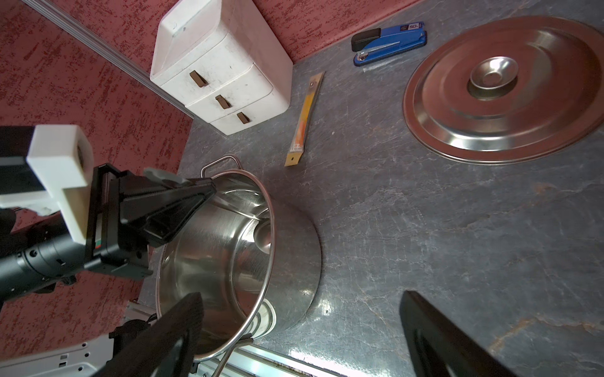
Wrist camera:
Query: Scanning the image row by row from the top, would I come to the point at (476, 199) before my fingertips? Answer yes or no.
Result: yes
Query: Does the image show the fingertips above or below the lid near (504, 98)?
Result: below
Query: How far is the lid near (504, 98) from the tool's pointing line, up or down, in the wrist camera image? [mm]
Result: up by 55 mm
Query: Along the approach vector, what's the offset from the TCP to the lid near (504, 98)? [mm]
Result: around 287 mm
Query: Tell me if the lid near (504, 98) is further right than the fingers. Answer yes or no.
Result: yes
